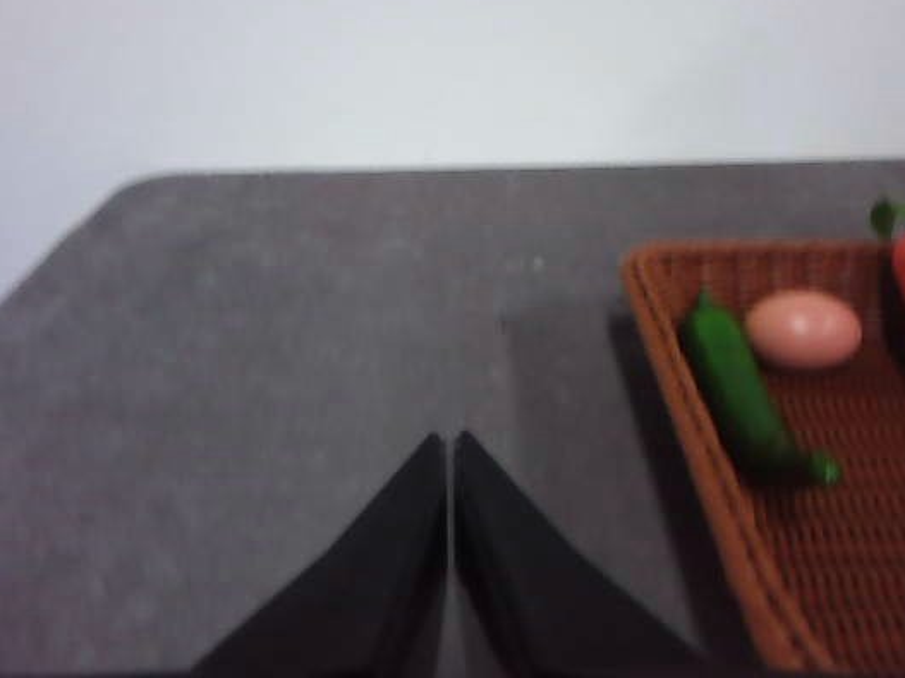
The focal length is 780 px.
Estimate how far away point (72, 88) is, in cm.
71.9
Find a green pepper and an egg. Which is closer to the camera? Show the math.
Green pepper: pixel (759, 445), depth ≈ 34.4 cm
Egg: pixel (799, 326), depth ≈ 41.3 cm
Compare the depths: 34.4 < 41.3
Closer to the camera: green pepper
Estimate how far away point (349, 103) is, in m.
0.728
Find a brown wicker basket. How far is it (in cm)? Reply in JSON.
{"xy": [859, 575], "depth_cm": 31.4}
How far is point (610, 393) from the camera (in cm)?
43.6
